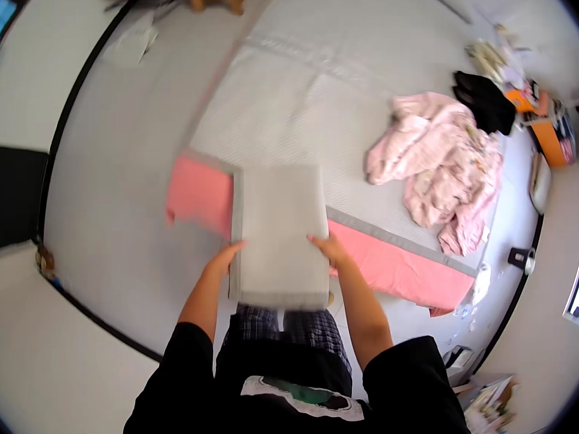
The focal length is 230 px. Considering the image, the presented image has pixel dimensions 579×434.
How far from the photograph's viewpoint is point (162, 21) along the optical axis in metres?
0.949

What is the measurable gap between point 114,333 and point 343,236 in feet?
5.160

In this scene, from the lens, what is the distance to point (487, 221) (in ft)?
2.703

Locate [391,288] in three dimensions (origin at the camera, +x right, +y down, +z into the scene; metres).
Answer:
(0.418, 0.294, 0.841)

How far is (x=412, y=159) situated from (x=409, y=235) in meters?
0.285

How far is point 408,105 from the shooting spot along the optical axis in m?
0.697

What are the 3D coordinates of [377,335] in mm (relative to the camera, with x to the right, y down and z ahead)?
(160, 213, 351)

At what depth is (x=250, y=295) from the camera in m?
0.537

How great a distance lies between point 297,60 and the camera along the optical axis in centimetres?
68.2

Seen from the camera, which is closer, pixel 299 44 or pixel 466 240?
pixel 299 44

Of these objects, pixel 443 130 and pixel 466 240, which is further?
pixel 466 240

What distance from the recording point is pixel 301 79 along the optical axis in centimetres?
69.5

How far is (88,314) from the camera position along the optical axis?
105.5cm

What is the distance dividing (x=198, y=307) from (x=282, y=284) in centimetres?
20.4

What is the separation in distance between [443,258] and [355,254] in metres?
0.459

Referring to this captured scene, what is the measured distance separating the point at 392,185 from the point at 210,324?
2.392ft

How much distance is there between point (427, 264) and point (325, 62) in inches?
35.80

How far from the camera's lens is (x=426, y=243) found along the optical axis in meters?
0.804

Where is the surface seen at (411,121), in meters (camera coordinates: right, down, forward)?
(0.451, -0.340, 0.695)

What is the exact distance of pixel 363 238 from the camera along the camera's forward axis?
779 mm
